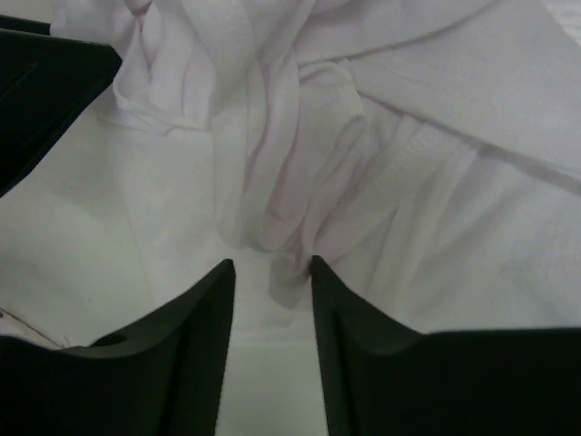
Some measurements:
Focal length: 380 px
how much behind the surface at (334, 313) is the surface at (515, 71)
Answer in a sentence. The surface at (515, 71) is farther by 4.7 cm.
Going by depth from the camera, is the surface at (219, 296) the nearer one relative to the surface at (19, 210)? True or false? True.
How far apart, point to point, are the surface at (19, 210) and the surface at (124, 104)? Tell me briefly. 14.2 cm
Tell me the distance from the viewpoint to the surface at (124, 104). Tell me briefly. 20.0 cm or so.
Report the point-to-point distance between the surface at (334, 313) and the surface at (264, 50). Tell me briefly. Looks like 10.8 cm.
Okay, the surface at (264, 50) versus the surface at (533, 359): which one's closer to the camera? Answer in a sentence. The closer one is the surface at (533, 359).
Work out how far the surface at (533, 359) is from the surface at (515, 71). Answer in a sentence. They're about 13.9 cm apart.
